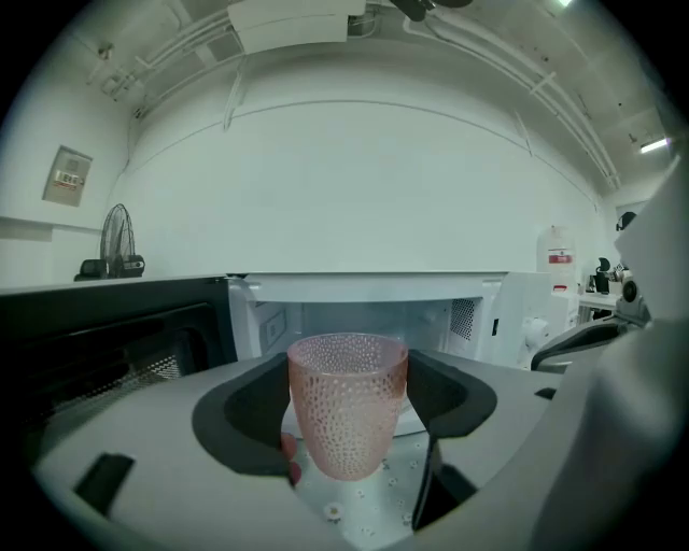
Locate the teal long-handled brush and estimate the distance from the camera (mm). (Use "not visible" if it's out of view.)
not visible
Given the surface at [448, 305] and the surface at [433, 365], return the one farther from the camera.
surface at [448, 305]
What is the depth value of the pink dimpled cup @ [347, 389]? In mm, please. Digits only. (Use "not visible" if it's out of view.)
69
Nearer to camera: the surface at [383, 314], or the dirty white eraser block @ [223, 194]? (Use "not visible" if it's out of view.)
not visible
